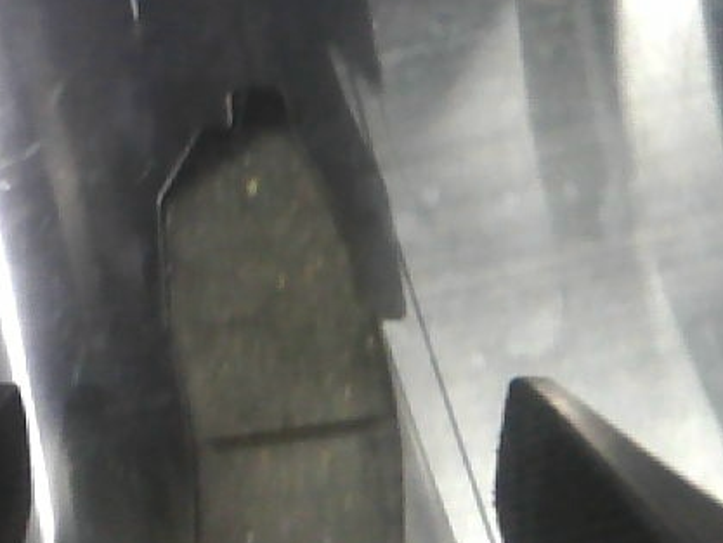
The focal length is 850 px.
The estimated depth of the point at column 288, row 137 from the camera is 15.5 centimeters.
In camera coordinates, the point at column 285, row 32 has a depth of 15.9 centimeters.
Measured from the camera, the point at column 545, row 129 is 17.0 centimeters away.
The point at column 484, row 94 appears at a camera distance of 16.8 centimeters.
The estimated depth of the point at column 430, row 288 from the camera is 16.7 centimeters.
